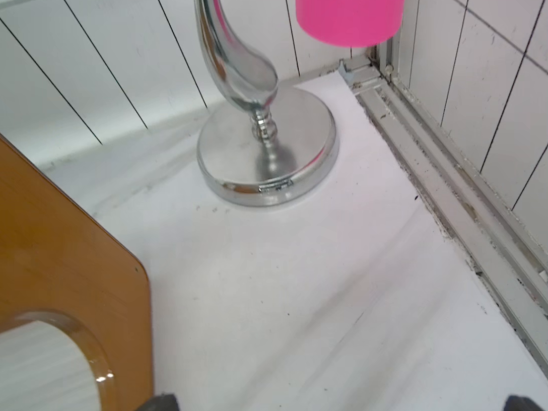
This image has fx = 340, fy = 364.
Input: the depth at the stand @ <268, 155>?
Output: Seen from the camera, the stand @ <268, 155> lies at a depth of 347 millimetres.
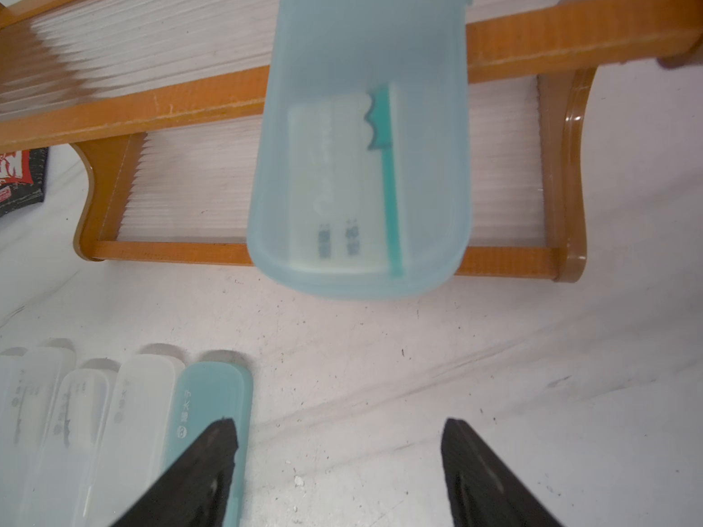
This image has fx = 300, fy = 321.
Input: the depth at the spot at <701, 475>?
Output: Seen from the camera, the spot at <701, 475> lies at a depth of 186 millimetres.
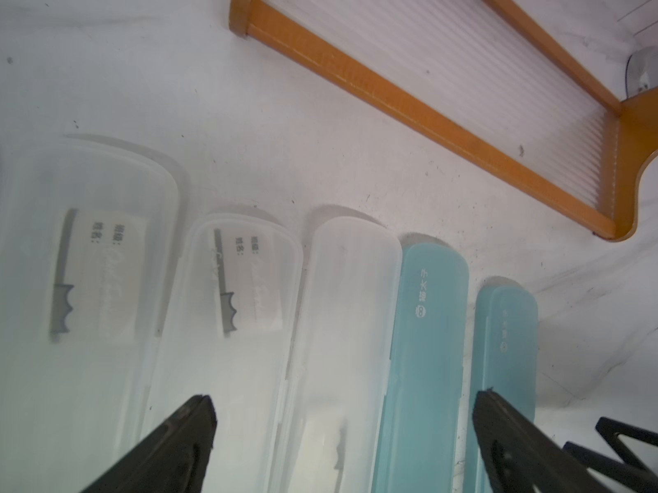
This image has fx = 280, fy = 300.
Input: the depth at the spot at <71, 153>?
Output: Seen from the camera, the spot at <71, 153> lies at a depth of 158 millimetres.
